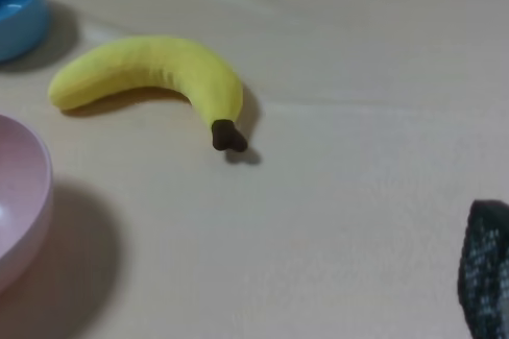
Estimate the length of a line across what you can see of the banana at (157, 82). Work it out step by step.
Physical size ≈ 15.0 cm
Edge pixels: (73, 61), (241, 104)
Size in pixels = √((241 - 73)² + (104 - 61)²) = 173 px
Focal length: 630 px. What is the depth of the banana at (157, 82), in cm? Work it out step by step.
Depth = focal length · physical size / size in pixels = 630 · 15.0 / 173 = 54.6 cm
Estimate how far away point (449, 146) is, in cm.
49.7
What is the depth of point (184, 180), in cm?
49.3
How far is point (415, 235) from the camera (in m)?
0.45
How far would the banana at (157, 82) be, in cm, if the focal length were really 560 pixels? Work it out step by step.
Depth = focal length · physical size / size in pixels = 560 · 15.0 / 173 = 48.6 cm
